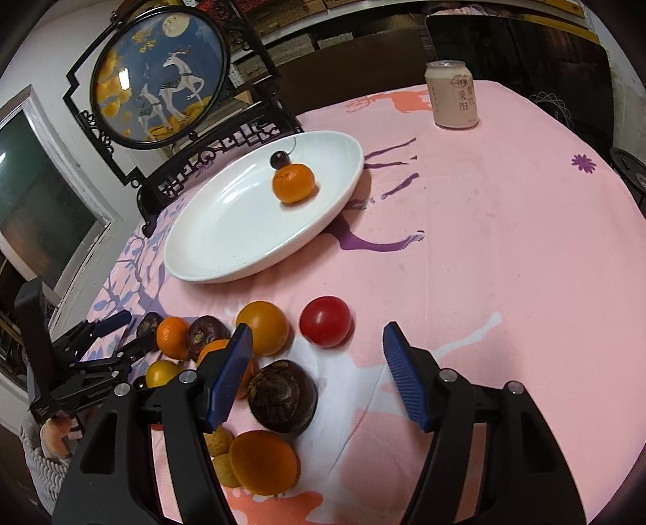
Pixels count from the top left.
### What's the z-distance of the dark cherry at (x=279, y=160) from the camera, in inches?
approximately 12.0 inches

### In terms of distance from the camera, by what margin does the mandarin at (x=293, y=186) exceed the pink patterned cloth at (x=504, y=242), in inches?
approximately 3.7 inches

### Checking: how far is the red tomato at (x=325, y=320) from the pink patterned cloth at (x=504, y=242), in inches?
approximately 5.3 inches

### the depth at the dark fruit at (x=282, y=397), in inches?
approximately 4.6 inches

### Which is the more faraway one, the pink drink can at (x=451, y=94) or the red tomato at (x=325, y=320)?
the pink drink can

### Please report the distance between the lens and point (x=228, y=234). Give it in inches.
approximately 10.8 inches

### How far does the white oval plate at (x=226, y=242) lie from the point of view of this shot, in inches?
approximately 10.4 inches

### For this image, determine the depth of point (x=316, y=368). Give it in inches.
approximately 5.7 inches

